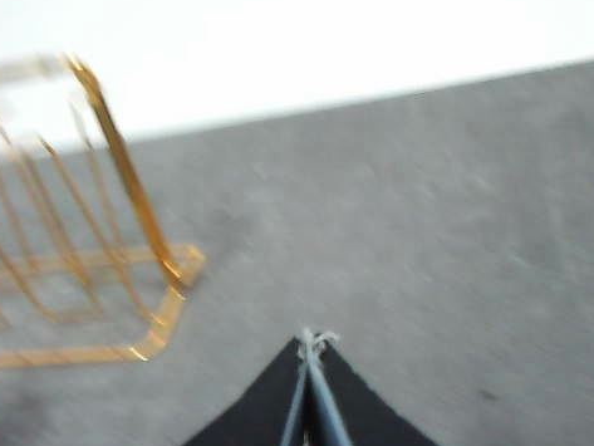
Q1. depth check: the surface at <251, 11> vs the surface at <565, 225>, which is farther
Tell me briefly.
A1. The surface at <251, 11> is deeper.

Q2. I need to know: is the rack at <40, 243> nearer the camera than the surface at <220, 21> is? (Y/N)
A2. Y

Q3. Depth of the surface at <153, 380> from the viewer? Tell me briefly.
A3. 0.35m or so.

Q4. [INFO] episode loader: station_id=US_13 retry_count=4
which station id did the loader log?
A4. The logged station id is US_13.

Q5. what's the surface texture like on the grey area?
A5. mottled, slightly blotchy grey

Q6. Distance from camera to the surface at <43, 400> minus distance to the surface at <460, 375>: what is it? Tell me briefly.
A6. Roughly 0.06m farther from the camera.

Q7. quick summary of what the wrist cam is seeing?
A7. A gold wire rack sits on a mottled grey surface at the left, with a white area behind it and the dark gripper tip at the bottom.

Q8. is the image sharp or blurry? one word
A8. Blurry

